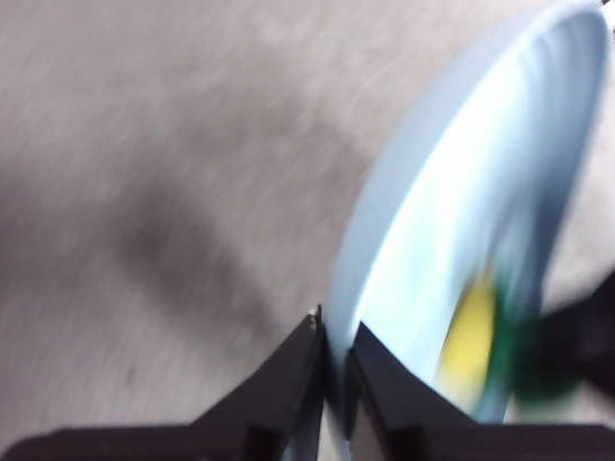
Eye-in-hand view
<question>Measured from the camera, is the surface at <119, 51> farther than the cloth seen at <475, 337>? (Y/N)</question>
<answer>Y</answer>
<question>What's the distance to the surface at <33, 8> from the camera position? A rough figure will do.</question>
<answer>about 0.32 meters</answer>
<question>How far off is the cloth seen at <475, 337> from the surface at <530, 237>? A rough figure will do.</question>
<answer>about 0.05 meters</answer>
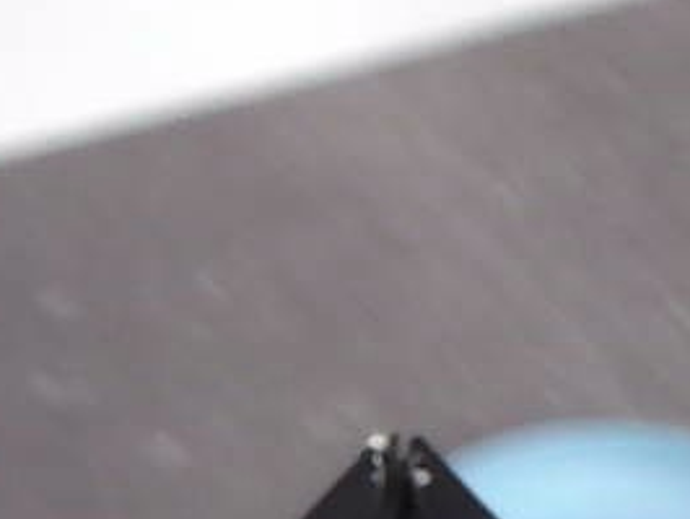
<question>Measured from the camera, is the surface at <504, 92> farther than the surface at <616, 481>? (Y/N)</question>
<answer>Y</answer>
<question>What's the distance to the surface at <86, 445> from the camera position? A rough figure will do.</question>
<answer>about 0.54 meters</answer>
<question>How far off is the surface at <631, 265> from the surface at <616, 481>? A rough figure will do.</question>
<answer>about 0.18 meters</answer>
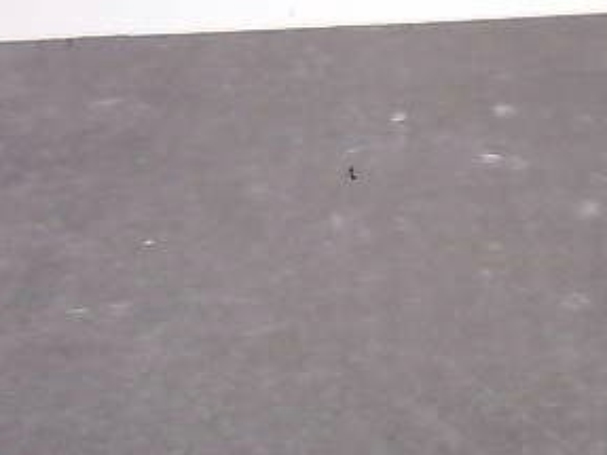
<question>What's the distance to the surface at <305, 187> from the camera position? A rough figure will do.</question>
<answer>about 0.51 meters</answer>
<question>How far off is the surface at <597, 92> from the surface at <75, 123>? A rough figure will do.</question>
<answer>about 0.32 meters</answer>
